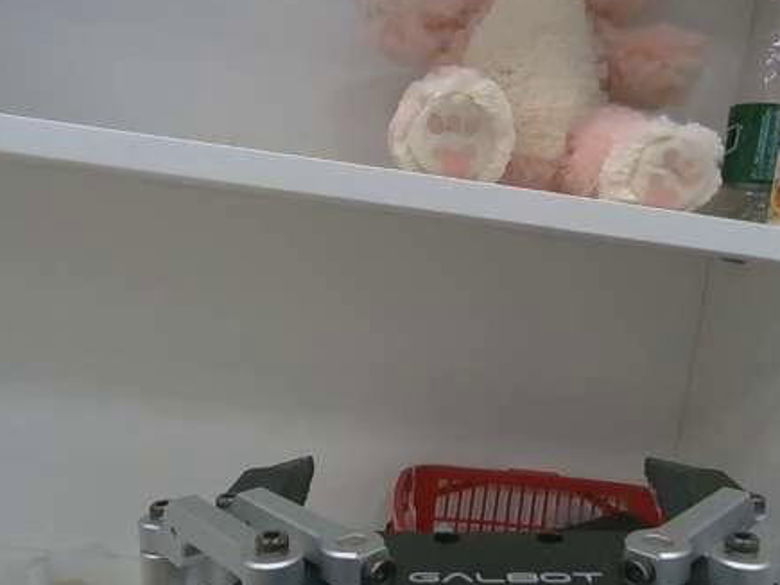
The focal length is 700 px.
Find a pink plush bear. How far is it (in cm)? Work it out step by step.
Pixel: (524, 36)
Opposite edges: (379, 42), (700, 42)
Size in the image = 700 - 379 = 321 px
True size ≈ 22.6 cm
Distance = focal length × true size / size in the image = 700 × 22.6 / 321 = 49.3 cm
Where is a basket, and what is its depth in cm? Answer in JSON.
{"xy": [438, 497], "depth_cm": 61.3}
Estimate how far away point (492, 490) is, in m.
0.62
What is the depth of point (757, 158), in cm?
47.0
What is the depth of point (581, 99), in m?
0.47
